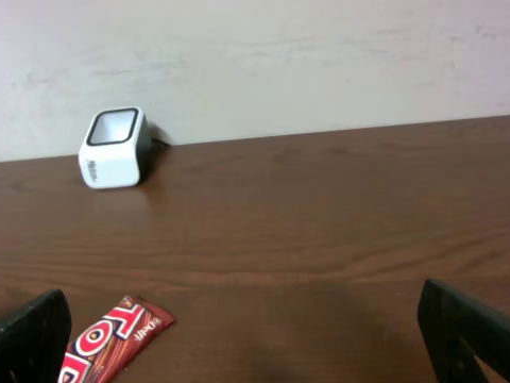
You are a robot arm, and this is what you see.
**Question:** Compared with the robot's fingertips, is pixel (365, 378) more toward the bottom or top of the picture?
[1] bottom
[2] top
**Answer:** 1

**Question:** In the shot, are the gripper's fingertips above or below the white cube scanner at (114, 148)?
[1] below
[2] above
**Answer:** 1

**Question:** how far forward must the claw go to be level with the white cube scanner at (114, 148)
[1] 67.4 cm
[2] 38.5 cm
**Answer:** 2

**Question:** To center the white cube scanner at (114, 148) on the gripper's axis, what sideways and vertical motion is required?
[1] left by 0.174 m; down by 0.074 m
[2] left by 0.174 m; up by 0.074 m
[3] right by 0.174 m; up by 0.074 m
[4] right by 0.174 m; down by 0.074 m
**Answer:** 1

